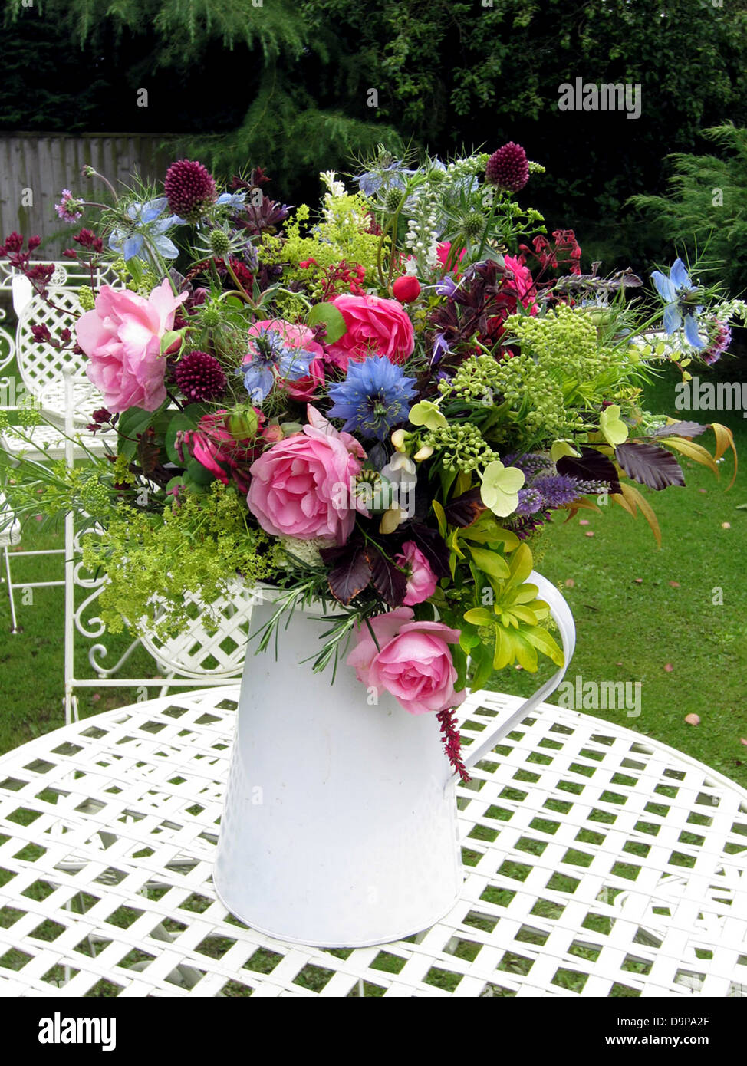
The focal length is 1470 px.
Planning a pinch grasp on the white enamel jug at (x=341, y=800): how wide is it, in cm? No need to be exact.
16 cm

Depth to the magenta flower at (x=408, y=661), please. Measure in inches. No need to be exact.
37 in

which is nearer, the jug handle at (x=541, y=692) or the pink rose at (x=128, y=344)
the pink rose

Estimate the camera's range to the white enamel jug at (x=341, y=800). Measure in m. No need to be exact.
1.00 m

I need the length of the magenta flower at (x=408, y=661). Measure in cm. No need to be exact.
8 cm

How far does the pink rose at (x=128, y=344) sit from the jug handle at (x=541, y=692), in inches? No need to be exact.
15 in

